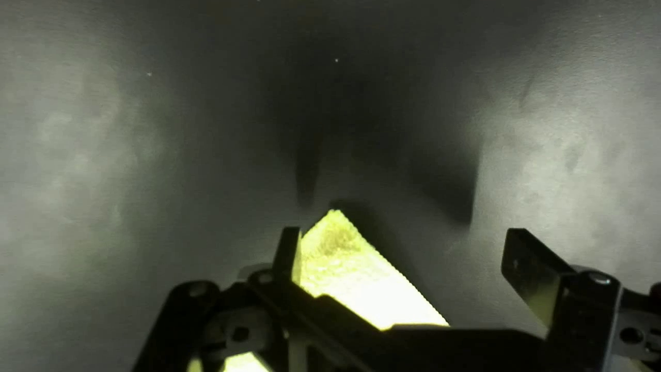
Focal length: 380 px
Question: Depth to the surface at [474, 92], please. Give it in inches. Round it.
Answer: 6 inches

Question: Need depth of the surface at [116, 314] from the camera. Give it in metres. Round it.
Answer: 0.20 metres

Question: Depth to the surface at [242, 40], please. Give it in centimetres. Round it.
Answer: 16 centimetres

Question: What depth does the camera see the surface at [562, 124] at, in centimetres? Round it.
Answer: 16 centimetres

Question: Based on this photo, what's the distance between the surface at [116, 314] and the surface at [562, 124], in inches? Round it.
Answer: 9 inches

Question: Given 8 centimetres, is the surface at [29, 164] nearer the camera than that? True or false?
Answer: False

